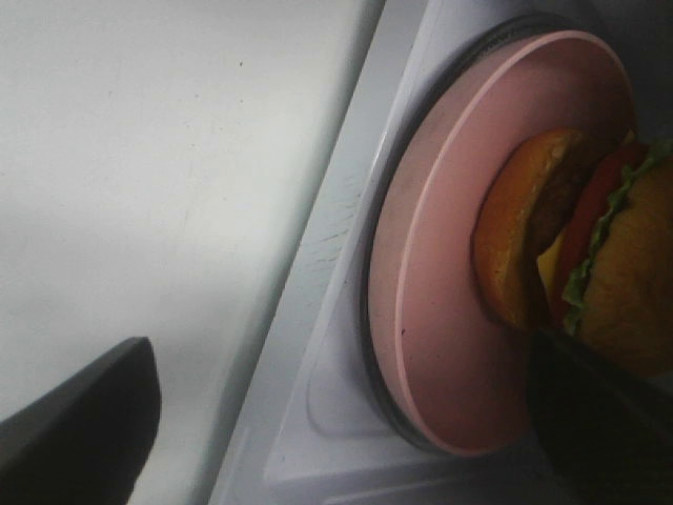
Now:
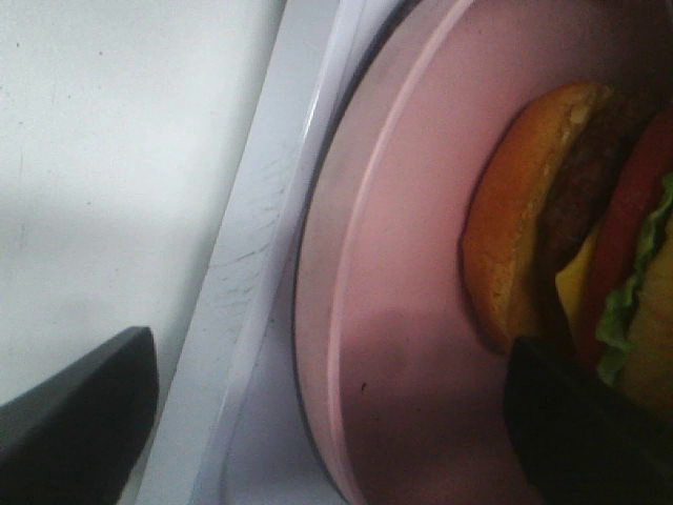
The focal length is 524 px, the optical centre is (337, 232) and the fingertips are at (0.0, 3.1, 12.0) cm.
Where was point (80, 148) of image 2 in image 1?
[224, 162]
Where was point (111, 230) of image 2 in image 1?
[236, 218]
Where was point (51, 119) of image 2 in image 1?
[209, 143]
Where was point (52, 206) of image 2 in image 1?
[204, 200]
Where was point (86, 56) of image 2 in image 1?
[233, 103]
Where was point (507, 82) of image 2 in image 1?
[510, 127]
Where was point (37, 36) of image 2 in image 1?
[207, 90]
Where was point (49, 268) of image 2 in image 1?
[198, 241]
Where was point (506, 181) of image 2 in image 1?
[506, 195]
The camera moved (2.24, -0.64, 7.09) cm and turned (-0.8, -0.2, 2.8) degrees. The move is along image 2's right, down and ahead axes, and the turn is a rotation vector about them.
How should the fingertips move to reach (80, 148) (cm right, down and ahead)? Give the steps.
Same point in image 1: (224, 162)
Lens distortion: small
With the camera's turn undone = (224, 162) rotated by (0.8, 0.2, -2.8) degrees = (222, 160)
Disparity in x = 222 − 80 = 142 px
Pixels from centre = 222 − 337 = -115 px
Depth = (focal length × move right − pixels from centre × move ahead) / disparity = (524 × 2.24 − (-115) × 7.09) / 142 = (1173.76 − (-815.35)) / 142 = 1989.11 / 142 = 14.0 cm
Right of the camera = (x − centre x) × depth / focal length = (80 − 337) × 14.0 / 524 = -6.9 cm
Down from the camera = (y − centre y) × depth / focal length = (148 − 232) × 14.0 / 524 = -2.2 cm
From the fingertips = (right, down, depth) − fingertips = (-6.9, -2.2, 14.0) − (0.0, 3.1, 12.0) = (-6.9, -5.3, 2.0) cm
Between the fingers? no
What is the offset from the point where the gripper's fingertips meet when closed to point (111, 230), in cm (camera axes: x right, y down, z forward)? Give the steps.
Same point in image 1: (236, 218)
Lens distortion: small
With the camera's turn undone = (236, 218) rotated by (0.8, 0.2, -2.8) degrees = (237, 216)
Disparity in x = 237 − 111 = 126 px
Pixels from centre = 237 − 337 = -100 px
Depth = (focal length × move right − pixels from centre × move ahead) / disparity = (524 × 2.24 − (-100) × 7.09) / 126 = (1173.76 − (-709)) / 126 = 1882.76 / 126 = 14.9 cm
Right of the camera = (x − centre x) × depth / focal length = (111 − 337) × 14.9 / 524 = -6.4 cm
Down from the camera = (y − centre y) × depth / focal length = (230 − 232) × 14.9 / 524 = -0.1 cm
From the fingertips = (right, down, depth) − fingertips = (-6.4, -0.1, 14.9) − (0.0, 3.1, 12.0) = (-6.4, -3.2, 2.9) cm
Between the fingers? no
